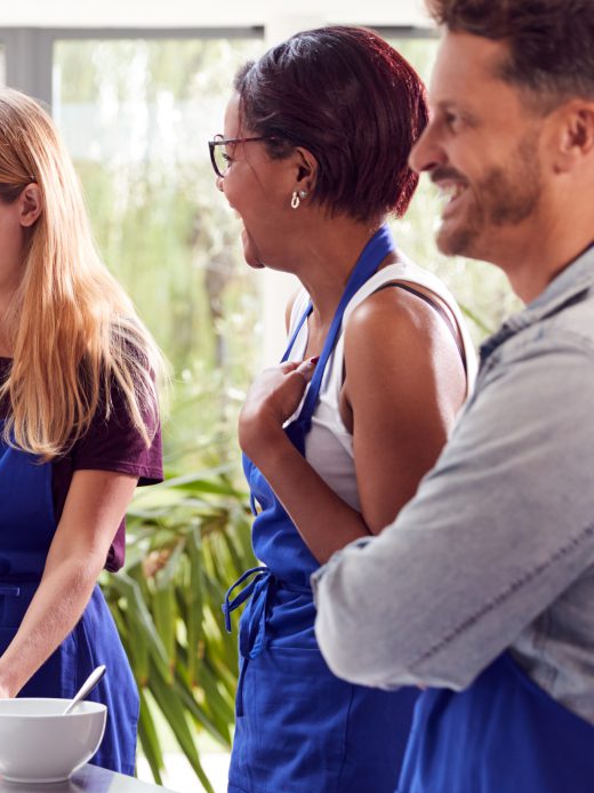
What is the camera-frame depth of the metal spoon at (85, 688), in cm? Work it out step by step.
Edges: (104, 665), (69, 713)
Real size across the line of sight ≈ 6.8 cm
Size in the image = √((104 - 69)² + (713 - 665)²) = 59 px
Focal length ≈ 3540 px
Depth = focal length × real size / size in the image = 3540 × 6.8 / 59 = 408.0 cm
